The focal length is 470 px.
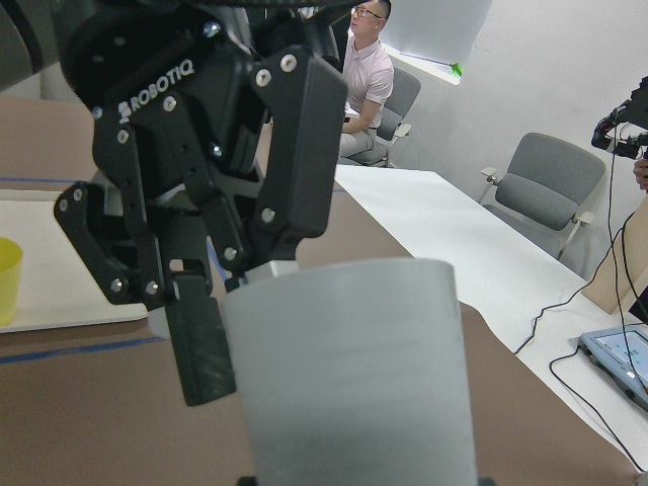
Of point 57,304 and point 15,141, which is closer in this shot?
point 57,304

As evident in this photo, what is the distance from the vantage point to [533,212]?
2.490 metres

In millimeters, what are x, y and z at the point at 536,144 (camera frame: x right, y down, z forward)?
(1135, -523, 2520)

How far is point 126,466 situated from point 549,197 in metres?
2.481

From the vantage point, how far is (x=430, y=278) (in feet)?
0.418

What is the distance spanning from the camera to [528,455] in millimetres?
572

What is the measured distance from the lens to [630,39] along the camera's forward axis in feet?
7.458

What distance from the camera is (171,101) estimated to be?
0.594 feet

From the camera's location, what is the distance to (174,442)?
45.7 cm

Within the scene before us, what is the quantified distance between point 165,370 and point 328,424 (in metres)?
0.461

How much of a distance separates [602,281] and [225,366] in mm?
1260

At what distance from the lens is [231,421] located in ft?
1.625

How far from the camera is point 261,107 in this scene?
182 millimetres

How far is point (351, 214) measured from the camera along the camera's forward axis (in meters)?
1.020

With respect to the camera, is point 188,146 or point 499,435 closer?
point 188,146

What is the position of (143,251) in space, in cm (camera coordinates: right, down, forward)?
(-7.5, 0.4, 19.3)

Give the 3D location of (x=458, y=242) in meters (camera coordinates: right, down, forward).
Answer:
(0.373, 0.003, 1.314)

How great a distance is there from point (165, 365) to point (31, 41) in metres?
0.394

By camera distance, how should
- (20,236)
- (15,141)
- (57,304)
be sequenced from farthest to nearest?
(15,141) > (20,236) > (57,304)

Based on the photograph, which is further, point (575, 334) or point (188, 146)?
point (575, 334)

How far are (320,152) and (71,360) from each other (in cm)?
45.9

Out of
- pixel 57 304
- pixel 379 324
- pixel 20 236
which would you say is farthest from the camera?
pixel 20 236

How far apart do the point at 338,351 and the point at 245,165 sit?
0.097 m
